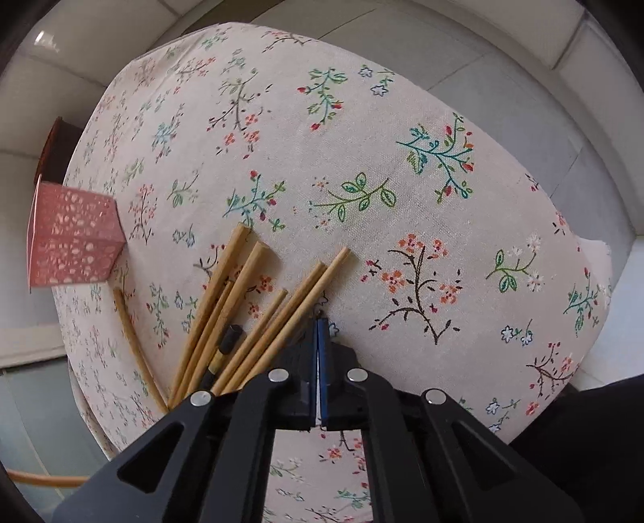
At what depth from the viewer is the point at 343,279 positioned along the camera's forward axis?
12.6cm

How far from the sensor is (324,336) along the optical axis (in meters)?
0.10

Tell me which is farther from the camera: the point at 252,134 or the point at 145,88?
the point at 145,88

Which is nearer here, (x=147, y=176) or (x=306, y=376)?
(x=306, y=376)

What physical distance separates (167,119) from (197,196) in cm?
10.6

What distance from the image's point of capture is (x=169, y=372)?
0.17 metres

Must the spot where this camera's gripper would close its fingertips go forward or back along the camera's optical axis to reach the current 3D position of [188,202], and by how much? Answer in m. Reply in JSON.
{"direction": "forward", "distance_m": 0.027}

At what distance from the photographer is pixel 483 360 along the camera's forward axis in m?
0.10

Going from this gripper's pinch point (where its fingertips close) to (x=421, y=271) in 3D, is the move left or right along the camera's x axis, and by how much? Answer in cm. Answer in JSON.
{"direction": "right", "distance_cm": 5.0}

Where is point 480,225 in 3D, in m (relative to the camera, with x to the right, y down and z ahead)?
(0.083, -0.021, 0.106)

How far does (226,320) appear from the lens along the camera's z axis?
0.14m

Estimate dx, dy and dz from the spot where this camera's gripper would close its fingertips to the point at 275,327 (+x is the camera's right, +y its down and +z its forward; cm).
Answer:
(-2.4, -0.3, 0.4)

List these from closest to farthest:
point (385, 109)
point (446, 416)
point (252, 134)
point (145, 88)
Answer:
point (446, 416) < point (385, 109) < point (252, 134) < point (145, 88)

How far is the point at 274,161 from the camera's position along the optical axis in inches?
5.40

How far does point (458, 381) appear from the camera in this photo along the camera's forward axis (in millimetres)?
108

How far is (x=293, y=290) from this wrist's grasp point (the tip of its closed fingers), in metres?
0.03

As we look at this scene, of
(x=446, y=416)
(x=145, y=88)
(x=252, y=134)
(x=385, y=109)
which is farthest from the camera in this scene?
(x=145, y=88)

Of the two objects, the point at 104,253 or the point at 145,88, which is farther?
the point at 145,88

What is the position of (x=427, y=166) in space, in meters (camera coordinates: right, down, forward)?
(0.057, -0.052, 0.113)

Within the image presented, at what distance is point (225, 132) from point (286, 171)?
0.06 meters

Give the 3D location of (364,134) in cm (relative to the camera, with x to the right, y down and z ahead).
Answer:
(2.6, -7.3, 12.2)

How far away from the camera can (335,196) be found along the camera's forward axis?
127 millimetres

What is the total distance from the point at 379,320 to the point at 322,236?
0.05 m

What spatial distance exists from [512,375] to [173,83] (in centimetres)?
37.2

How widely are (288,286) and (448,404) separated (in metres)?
0.10

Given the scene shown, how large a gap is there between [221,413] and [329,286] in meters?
0.08

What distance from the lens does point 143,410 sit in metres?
0.19
